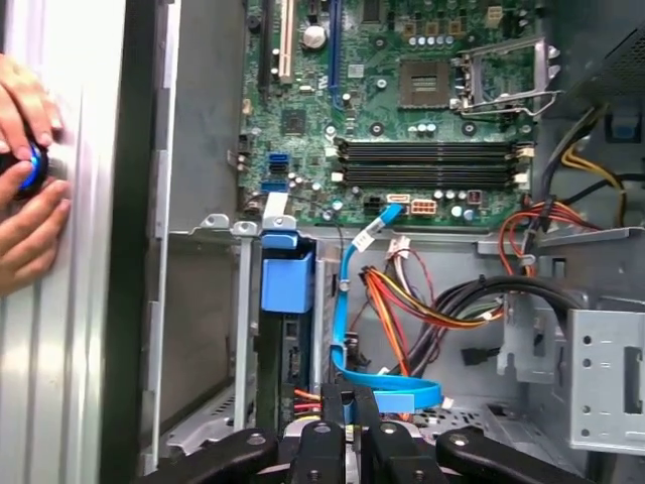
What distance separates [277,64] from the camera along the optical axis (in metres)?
0.342

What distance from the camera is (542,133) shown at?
0.322 m

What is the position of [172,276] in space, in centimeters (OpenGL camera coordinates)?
(-9.5, -1.9, -25.1)

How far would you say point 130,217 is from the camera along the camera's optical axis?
0.195 m

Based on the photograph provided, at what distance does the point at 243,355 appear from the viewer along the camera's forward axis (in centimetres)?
20.4

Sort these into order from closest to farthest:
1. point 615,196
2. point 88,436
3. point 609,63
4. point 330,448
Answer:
1. point 330,448
2. point 609,63
3. point 615,196
4. point 88,436

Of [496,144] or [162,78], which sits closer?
[162,78]

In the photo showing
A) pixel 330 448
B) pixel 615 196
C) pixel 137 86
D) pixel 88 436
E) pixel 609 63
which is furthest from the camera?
pixel 88 436

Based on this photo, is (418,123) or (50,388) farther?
(50,388)

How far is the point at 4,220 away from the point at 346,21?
14.02 inches

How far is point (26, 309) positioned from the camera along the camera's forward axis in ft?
1.304

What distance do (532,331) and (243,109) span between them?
290mm

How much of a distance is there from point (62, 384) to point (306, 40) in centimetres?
39.9

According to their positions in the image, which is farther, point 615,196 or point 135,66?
point 615,196

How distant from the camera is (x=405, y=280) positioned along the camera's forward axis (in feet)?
1.031

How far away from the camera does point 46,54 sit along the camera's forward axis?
402 millimetres

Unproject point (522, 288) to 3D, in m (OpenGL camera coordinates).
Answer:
(0.130, -0.027, -0.258)

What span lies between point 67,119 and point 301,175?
0.838ft

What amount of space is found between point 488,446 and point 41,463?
459 mm

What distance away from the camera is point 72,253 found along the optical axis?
393 mm

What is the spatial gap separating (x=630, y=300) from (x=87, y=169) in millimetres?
444

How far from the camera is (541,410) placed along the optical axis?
28.5cm

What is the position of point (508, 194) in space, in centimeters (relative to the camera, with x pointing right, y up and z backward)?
(14.8, 4.2, -31.6)
